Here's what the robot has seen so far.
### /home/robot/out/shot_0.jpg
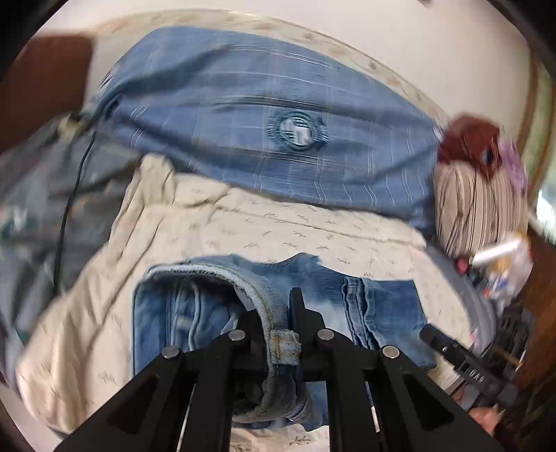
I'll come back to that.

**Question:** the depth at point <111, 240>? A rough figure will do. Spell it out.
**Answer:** Twenty-seven centimetres

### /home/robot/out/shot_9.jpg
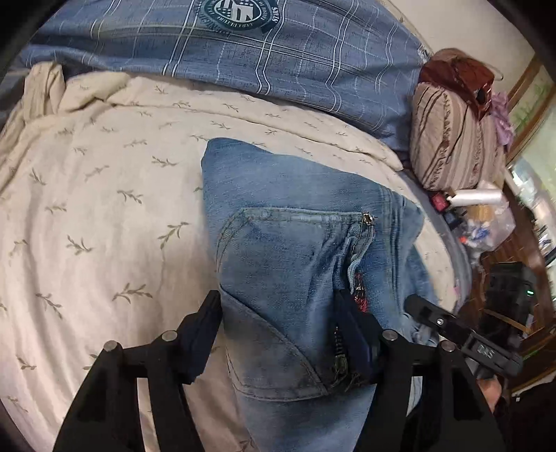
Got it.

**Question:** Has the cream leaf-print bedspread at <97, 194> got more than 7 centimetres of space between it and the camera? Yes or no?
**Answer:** Yes

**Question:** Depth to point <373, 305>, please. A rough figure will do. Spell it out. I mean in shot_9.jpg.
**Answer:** Twelve centimetres

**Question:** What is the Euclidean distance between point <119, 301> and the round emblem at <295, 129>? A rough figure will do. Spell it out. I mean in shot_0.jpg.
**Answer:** Fifty-one centimetres

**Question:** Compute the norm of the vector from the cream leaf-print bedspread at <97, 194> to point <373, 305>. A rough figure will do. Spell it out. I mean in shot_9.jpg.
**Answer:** Twenty-one centimetres

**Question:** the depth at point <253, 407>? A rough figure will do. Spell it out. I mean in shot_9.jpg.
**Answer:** Eight centimetres

